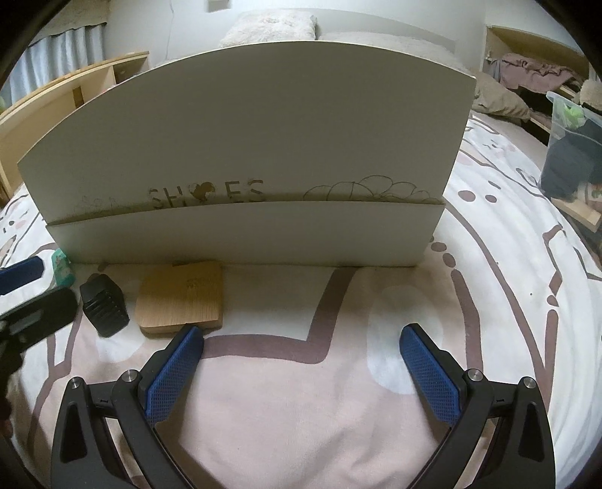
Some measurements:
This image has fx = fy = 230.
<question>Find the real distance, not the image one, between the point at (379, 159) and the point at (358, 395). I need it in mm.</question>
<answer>That's roughly 100mm.</answer>
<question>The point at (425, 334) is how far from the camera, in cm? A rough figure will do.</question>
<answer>Roughly 9cm from the viewpoint.</answer>
